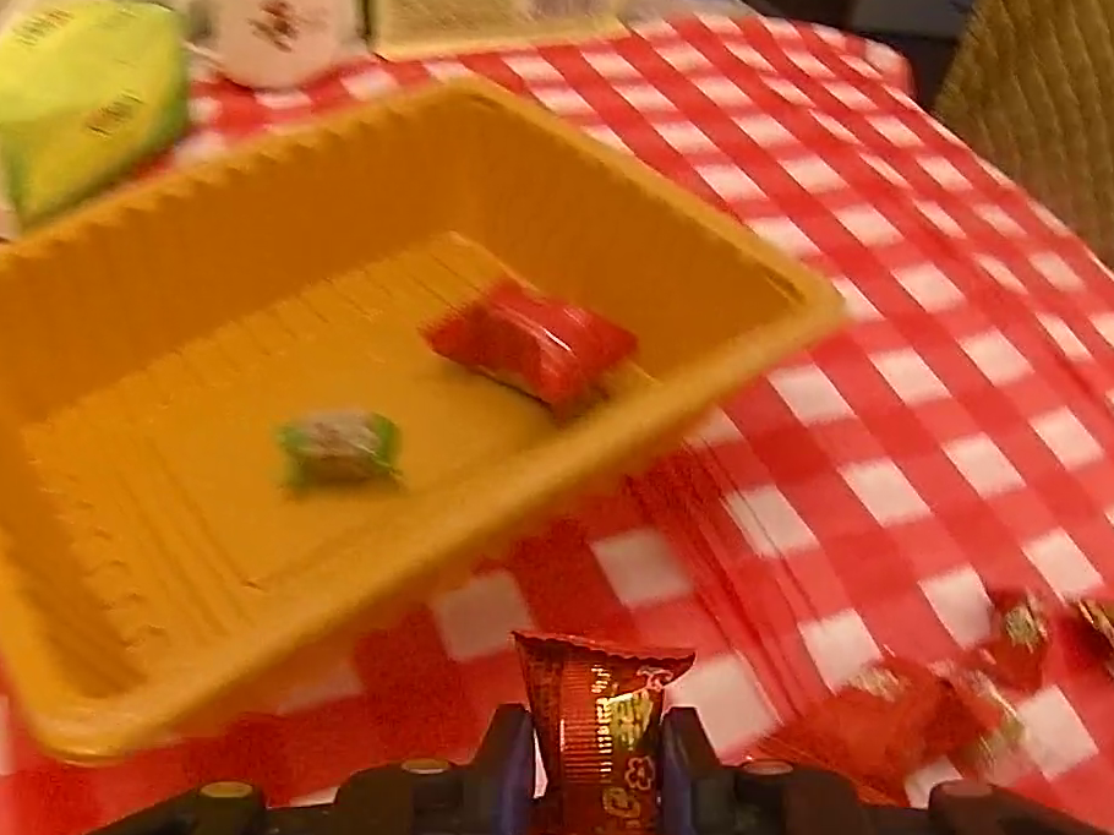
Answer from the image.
Prompt: The red pouch at (552, 350) — depth? Reply in plain English.
Response: Around 12.5 in.

Prompt: What width must the gripper clear to close on the red pouch at (552, 350)? Reply in plain English.
Response: roughly 1.4 in

Prompt: What's the physical length of the red pouch at (552, 350)? Reply in plain English.
Response: Maybe 2.3 in.

Prompt: The yellow plastic tray at (104, 378) from the red pouch at (552, 350), distance? Reply in plain English.
Response: About 7.0 in apart.

